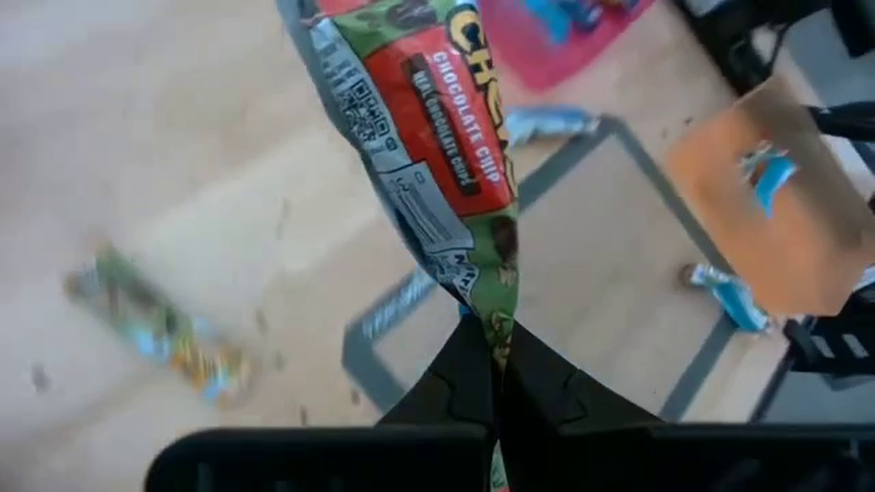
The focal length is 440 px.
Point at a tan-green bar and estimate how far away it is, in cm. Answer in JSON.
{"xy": [151, 325], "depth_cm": 28.0}
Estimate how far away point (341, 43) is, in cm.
7.8
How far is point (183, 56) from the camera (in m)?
0.35
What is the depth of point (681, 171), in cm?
54.0
